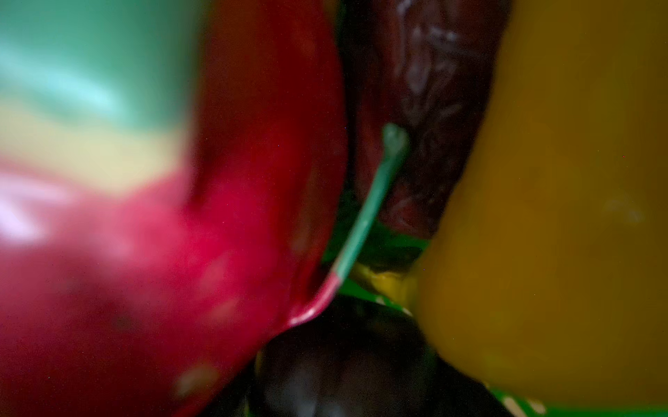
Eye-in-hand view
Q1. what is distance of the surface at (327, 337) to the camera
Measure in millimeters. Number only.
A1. 75

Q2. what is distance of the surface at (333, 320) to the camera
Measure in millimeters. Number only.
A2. 80

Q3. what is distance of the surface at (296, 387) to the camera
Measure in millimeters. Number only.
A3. 66

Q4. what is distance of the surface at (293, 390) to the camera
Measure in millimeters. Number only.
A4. 66

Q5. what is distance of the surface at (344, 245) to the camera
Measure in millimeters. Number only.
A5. 65

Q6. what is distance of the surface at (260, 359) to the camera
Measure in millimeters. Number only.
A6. 75

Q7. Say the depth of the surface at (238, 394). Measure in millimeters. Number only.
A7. 69

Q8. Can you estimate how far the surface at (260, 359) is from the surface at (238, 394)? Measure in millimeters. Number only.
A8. 10

